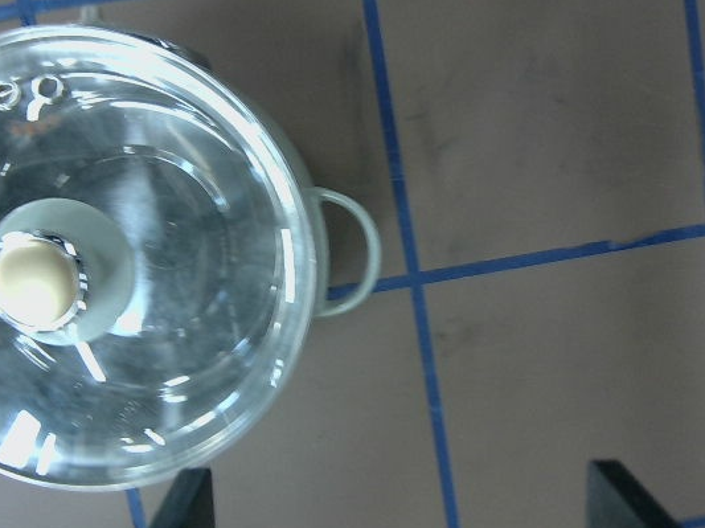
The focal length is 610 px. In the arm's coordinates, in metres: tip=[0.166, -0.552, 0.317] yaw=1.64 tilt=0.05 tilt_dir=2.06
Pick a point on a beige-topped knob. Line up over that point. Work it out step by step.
Beige-topped knob: at (33, 273)
Going straight down, the gripper lands at: (349, 295)
Error right in the image: about -0.145 m
Error up in the image: about 0.043 m
Image right, in the arm's axes = (cos(yaw), sin(yaw)) = (cos(1.64), sin(1.64)) = (-0.069, 0.998)
Image up, in the arm's axes = (-sin(yaw), cos(yaw)) = (-0.998, -0.069)
Move = error right * image right + error up * image up = -0.145 * (-0.069, 0.998) + 0.043 * (-0.998, -0.069) = (-0.033, -0.148) m
New position = tip + move = (0.166, -0.552) + (-0.033, -0.148) = (0.133, -0.700) m
Length of the move = sqrt((-0.033)^2 + (-0.148)^2) = 0.152 m
Already lined up (within 0.02 m)? 0.152 >= 0.02, so no
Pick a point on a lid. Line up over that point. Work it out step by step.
Lid: at (118, 244)
Going straight down, the gripper lands at: (349, 295)
Error right in the image: about -0.123 m
Error up in the image: about 0.053 m
Image right, in the arm's axes = (cos(yaw), sin(yaw)) = (cos(1.64), sin(1.64)) = (-0.069, 0.998)
Image up, in the arm's axes = (-sin(yaw), cos(yaw)) = (-0.998, -0.069)
Move = error right * image right + error up * image up = -0.123 * (-0.069, 0.998) + 0.053 * (-0.998, -0.069) = (-0.044, -0.126) m
New position = tip + move = (0.166, -0.552) + (-0.044, -0.126) = (0.122, -0.678) m
Length of the move = sqrt((-0.044)^2 + (-0.126)^2) = 0.133 m
Already lined up (within 0.02 m)? 0.133 >= 0.02, so no
